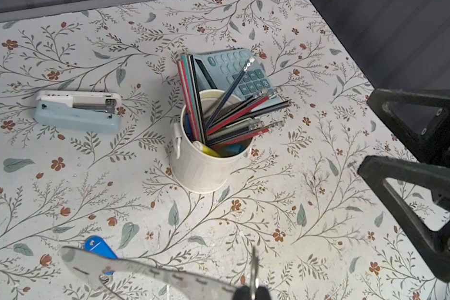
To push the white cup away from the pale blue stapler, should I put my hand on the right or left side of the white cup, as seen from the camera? Left
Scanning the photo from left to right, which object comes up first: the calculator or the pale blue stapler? The pale blue stapler
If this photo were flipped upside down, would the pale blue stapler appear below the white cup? Yes
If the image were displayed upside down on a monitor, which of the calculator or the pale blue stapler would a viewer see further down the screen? The calculator
